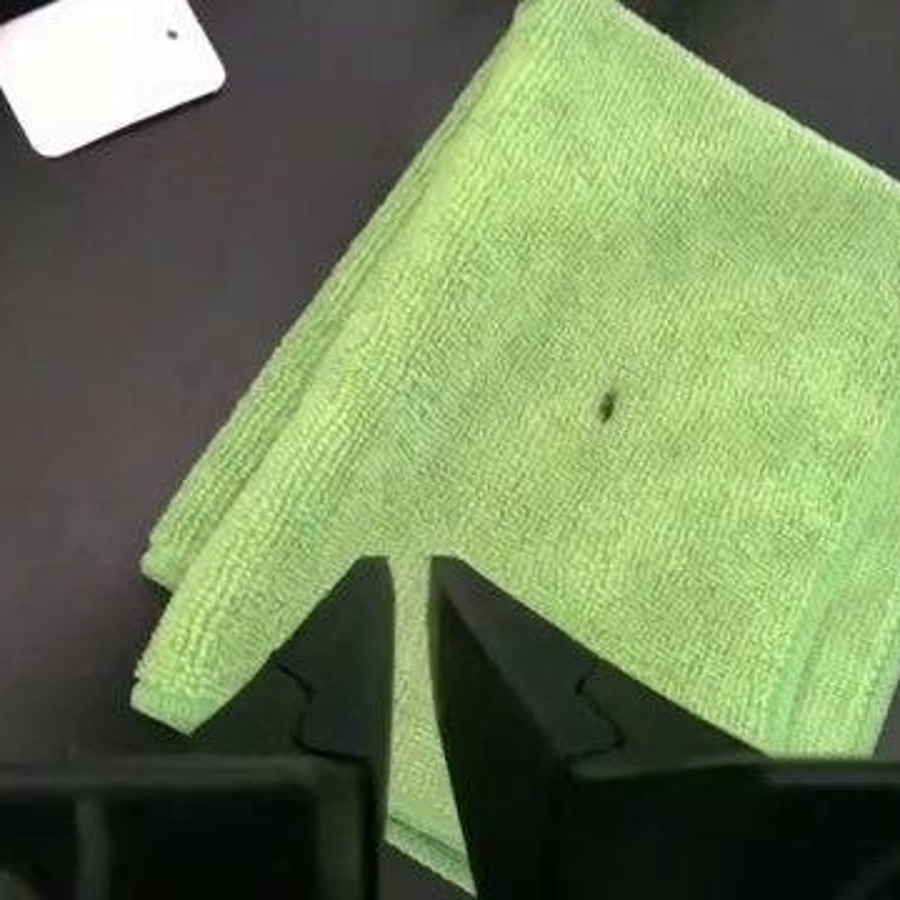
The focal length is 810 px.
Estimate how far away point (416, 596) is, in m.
0.185
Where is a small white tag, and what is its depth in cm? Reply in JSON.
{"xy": [101, 63], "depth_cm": 19.7}
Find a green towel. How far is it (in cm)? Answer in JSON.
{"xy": [646, 378], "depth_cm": 20.1}
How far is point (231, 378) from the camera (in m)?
0.192
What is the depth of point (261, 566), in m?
0.171
